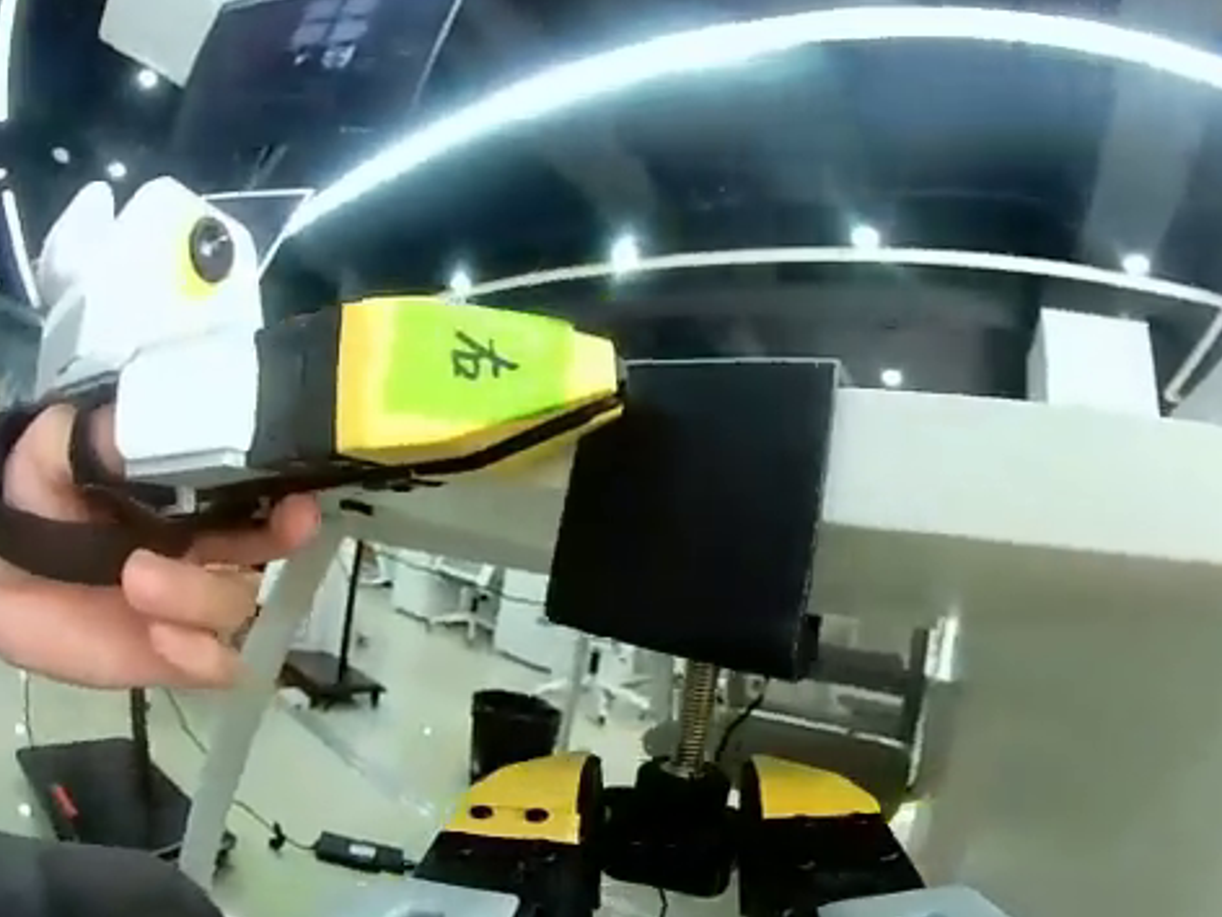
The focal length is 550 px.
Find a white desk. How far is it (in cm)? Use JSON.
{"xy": [1067, 477], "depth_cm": 7.0}
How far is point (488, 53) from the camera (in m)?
2.004
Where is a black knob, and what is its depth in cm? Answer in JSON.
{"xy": [674, 827], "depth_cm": 9.0}
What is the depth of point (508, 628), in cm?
284.7
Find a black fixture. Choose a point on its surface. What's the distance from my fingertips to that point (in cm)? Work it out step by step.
Where the fingertips would meet: at (723, 719), depth: about 12.8 cm
Black fixture: at (695, 516), depth: about 9.1 cm
Ahead = object depth - fingertip depth = 9.1 - 12.8 = -3.7 cm
Right of the fingertips: about -0.8 cm
Down from the fingertips: about -5.2 cm
Total distance = sqrt(ahead^2 + right^2 + down^2) = sqrt((-3.7)^2 + (-0.8)^2 + (-5.2)^2) = 6.4 cm
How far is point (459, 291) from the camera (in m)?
4.081
